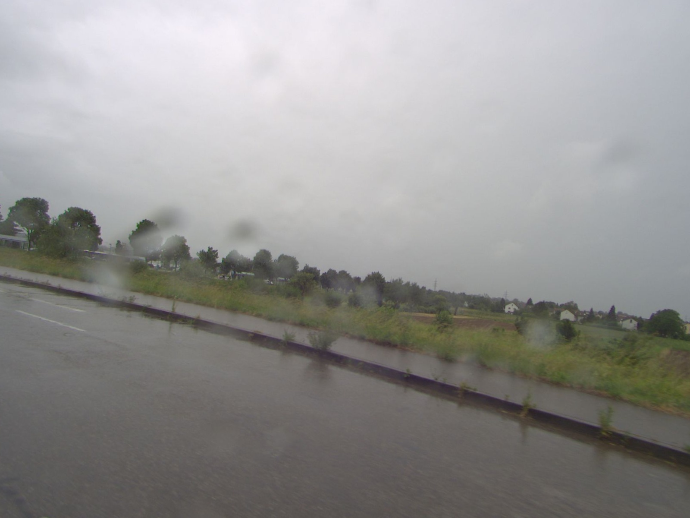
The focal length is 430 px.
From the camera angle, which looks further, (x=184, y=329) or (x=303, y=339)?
(x=184, y=329)

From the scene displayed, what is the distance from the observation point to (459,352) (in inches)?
390

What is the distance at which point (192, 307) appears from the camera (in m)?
13.5

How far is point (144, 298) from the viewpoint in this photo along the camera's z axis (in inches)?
571

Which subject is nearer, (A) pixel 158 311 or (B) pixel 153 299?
(A) pixel 158 311

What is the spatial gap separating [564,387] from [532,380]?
0.55 m

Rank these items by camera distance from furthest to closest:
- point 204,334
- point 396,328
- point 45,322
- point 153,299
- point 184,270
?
point 184,270, point 153,299, point 396,328, point 204,334, point 45,322

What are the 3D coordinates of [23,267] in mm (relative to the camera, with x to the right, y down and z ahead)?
(-14221, 388, 18905)

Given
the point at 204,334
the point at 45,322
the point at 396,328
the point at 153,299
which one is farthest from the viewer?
the point at 153,299

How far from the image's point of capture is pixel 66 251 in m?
55.9

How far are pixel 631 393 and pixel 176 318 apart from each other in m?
10.2

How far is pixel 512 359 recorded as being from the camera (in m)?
9.64

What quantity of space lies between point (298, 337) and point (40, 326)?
16.0 feet

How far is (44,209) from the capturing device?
78.9 metres

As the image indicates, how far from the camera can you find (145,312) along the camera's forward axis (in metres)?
11.8

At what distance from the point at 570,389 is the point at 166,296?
40.8ft

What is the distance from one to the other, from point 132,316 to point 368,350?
21.1 feet

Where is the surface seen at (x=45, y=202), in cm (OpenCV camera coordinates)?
(-5586, -1002, 7973)

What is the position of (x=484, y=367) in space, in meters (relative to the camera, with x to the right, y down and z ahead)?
(2.88, 2.15, 8.71)

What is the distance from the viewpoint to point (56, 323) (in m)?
8.54

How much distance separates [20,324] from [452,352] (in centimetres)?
854

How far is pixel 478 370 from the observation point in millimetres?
8582

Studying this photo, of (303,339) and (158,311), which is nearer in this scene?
(303,339)
